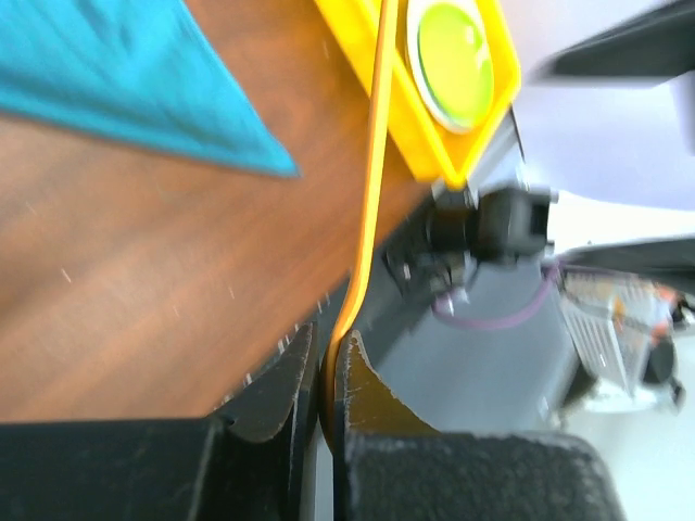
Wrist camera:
more distant: pixel [648, 439] or pixel [521, 47]: pixel [648, 439]
camera-to-pixel [49, 65] distance: 27 cm
3D dist pixel [27, 35] to pixel [49, 65]: 2 cm
pixel [517, 483] camera distance: 3 cm
